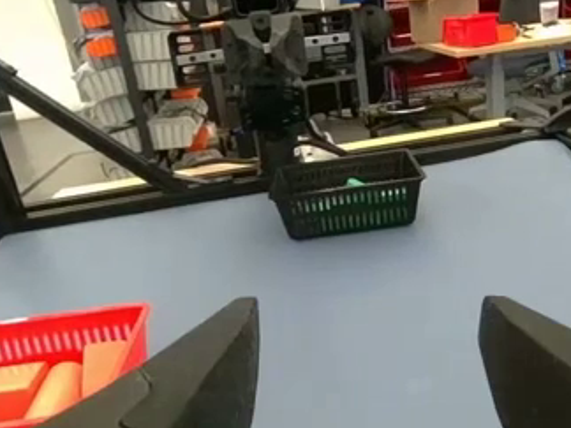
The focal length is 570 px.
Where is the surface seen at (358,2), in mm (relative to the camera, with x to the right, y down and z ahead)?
(478, -1375, 3699)

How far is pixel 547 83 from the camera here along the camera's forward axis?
394.7 cm

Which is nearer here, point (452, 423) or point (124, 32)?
point (452, 423)

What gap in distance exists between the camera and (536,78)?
3.889 metres

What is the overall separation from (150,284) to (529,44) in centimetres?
221.9

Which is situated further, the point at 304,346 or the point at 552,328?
the point at 304,346

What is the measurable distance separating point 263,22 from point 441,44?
2.210 metres

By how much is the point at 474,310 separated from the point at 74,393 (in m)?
0.269

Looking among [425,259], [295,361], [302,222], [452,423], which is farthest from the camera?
[302,222]

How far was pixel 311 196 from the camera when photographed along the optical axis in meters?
0.540

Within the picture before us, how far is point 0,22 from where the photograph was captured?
458.7 cm

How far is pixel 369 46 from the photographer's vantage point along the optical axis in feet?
12.508

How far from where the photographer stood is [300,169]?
0.635 meters

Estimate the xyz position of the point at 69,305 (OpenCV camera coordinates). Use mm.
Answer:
(-190, 81, 512)

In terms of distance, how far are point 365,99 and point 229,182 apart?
3.369 m

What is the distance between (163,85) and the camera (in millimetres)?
2665

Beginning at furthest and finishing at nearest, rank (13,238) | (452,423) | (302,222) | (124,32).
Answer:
(124,32), (13,238), (302,222), (452,423)

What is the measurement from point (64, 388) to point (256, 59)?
33.8 cm

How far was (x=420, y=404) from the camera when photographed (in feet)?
1.057

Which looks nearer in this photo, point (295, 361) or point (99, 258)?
point (295, 361)

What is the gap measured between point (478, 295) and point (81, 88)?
8.583ft

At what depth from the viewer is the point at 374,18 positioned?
3.695 m

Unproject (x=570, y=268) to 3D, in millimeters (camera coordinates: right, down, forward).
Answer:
(221, 42, 430)
